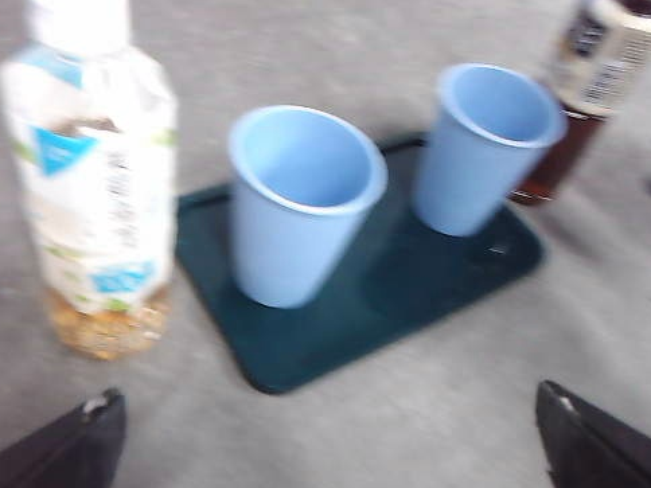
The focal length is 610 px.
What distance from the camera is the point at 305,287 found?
0.381 metres

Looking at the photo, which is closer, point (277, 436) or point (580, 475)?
point (580, 475)

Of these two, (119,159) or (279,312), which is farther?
(279,312)

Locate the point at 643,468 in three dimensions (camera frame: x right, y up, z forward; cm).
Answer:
(4.5, -3.2, 8.5)

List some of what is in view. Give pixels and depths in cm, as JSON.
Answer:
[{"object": "oolong bottle", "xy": [96, 161], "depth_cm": 23.4}]

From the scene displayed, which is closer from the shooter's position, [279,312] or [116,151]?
[116,151]

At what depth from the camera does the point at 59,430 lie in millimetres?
102

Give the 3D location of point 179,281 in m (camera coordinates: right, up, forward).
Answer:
(-0.094, -0.024, 0.396)

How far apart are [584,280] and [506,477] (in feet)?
0.636

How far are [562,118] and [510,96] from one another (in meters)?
0.053

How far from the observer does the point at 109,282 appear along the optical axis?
0.966ft

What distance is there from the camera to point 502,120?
0.455 meters

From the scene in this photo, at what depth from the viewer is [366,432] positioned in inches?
14.19

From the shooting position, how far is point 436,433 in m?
0.371

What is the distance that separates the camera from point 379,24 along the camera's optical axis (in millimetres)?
657

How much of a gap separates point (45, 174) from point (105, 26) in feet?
0.211

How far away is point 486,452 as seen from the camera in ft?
1.214

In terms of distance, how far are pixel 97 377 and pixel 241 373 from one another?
80 millimetres
